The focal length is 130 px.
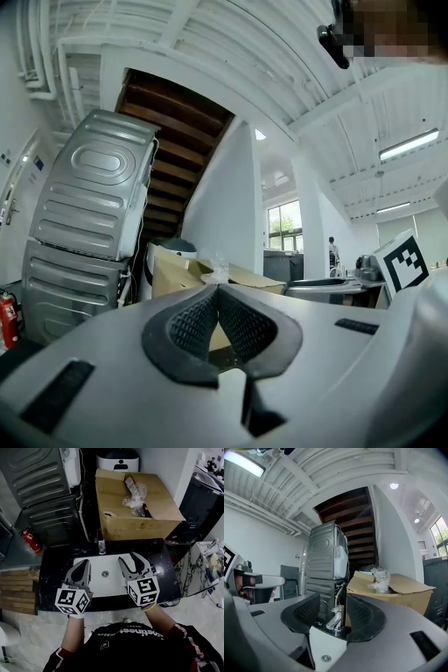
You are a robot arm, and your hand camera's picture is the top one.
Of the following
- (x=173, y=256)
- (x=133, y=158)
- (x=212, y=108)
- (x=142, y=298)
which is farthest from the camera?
(x=212, y=108)

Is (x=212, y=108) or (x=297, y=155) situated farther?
(x=297, y=155)

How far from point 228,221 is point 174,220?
1270 millimetres

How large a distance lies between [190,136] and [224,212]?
0.99 m

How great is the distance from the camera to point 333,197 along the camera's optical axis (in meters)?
2.84

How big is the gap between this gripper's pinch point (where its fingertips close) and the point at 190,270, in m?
0.85

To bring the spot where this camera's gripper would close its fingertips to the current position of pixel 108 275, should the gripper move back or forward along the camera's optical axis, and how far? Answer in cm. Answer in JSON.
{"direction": "forward", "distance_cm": 33.0}

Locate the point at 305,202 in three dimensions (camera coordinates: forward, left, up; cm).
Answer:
(151.0, -100.6, 26.2)

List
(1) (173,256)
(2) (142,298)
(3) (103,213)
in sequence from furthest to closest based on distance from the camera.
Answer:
1. (2) (142,298)
2. (1) (173,256)
3. (3) (103,213)

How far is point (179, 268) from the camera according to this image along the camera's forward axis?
28.75 inches

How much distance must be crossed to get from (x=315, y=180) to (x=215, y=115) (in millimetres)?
1463

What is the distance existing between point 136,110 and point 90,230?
139.4cm

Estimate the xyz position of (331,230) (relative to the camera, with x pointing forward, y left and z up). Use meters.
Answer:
(3.892, -3.661, -0.233)

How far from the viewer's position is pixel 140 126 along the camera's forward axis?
0.61 meters

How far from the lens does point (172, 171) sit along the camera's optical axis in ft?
5.21

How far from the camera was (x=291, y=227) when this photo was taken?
360.5cm

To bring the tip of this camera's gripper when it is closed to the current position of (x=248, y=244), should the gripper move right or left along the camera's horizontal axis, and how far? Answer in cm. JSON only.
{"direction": "right", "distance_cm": 18.7}

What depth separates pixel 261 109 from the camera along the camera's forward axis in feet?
3.61

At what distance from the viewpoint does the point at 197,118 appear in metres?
1.24

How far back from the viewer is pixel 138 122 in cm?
60.2

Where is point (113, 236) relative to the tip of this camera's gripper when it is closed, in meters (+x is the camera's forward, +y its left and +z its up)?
(0.373, 0.499, -0.008)

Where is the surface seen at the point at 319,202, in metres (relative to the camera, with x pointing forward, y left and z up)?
(1.387, -1.136, 0.248)

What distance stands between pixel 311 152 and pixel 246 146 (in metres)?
1.42

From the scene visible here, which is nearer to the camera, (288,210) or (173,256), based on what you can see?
(173,256)

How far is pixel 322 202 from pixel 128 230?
1.97 m

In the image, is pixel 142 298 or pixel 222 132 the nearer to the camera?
pixel 142 298

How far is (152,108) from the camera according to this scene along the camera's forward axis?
3.421 feet
